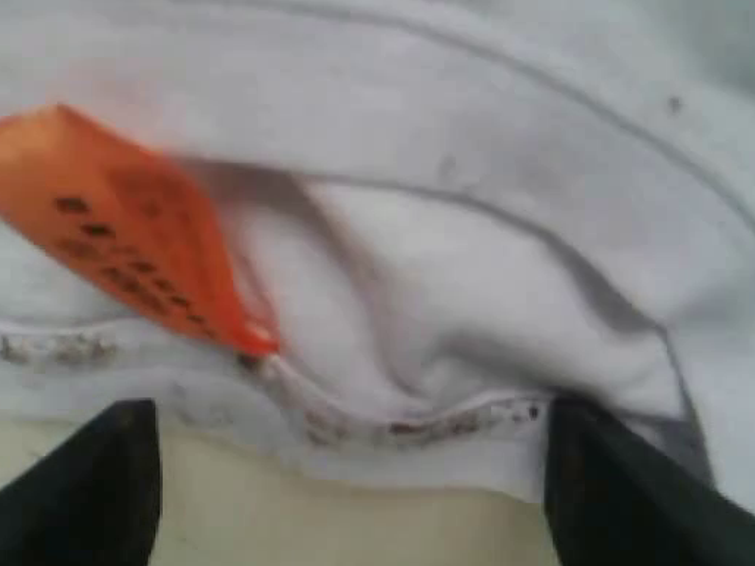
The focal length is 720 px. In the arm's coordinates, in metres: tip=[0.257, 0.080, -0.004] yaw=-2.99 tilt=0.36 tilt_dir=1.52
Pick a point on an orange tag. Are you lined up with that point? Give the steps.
Orange tag: at (110, 210)
Spot straight below the gripper: (358, 451)
Gap right in the image ≈ -0.022 m
Gap up in the image ≈ 0.062 m
Image right, in the arm's axes = (cos(yaw), sin(yaw)) = (cos(-2.99), sin(-2.99)) = (-0.989, -0.151)
Image up, in the arm's axes = (-sin(yaw), cos(yaw)) = (0.151, -0.989)
Move = gap right * image right + gap up * image up = -0.022 * (-0.989, -0.151) + 0.062 * (0.151, -0.989) = (0.031, -0.058) m
Target = tip + move = (0.257, 0.080) + (0.031, -0.058) = (0.288, 0.022) m
Distance to move = sqrt(0.031^2 + (-0.058)^2) = 0.066 m
Lined up (within 0.02 m)? 0.066 >= 0.02, so no
